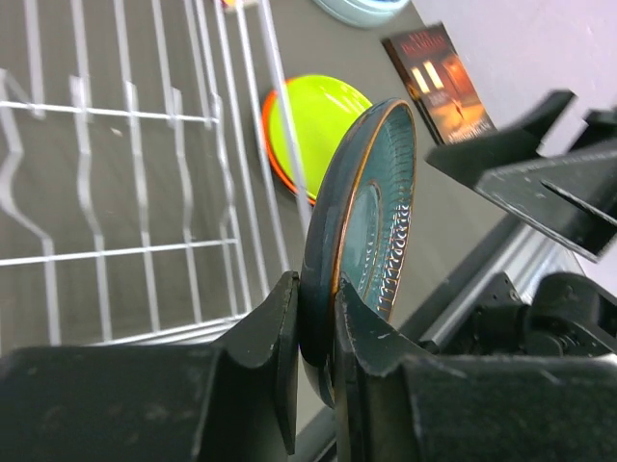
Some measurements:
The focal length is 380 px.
Q1. Is the plate at pixel column 371, row 213 at less than 10 centimetres from the camera?
Options: No | Yes
A1. No

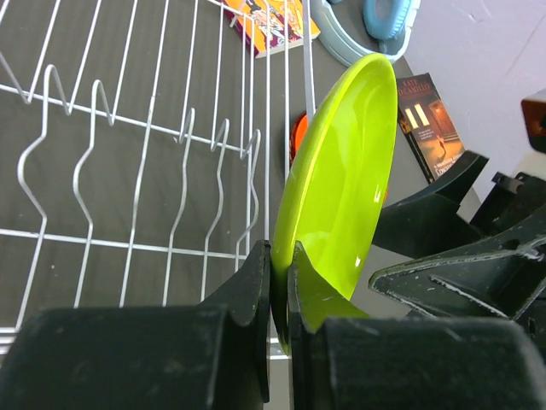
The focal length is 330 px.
Q2. Is the plate at pixel column 341, row 179 at less than 44 centimetres from the camera?
Options: Yes | No
A2. Yes

